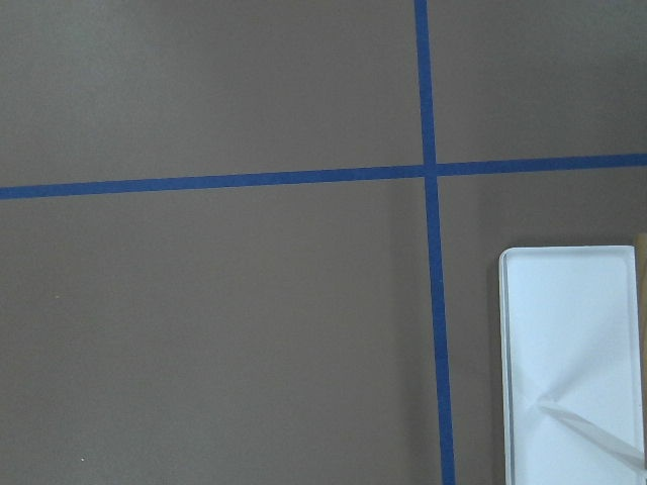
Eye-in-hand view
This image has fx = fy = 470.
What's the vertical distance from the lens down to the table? approx. 37.5 cm
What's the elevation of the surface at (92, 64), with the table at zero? approx. 0.0 cm
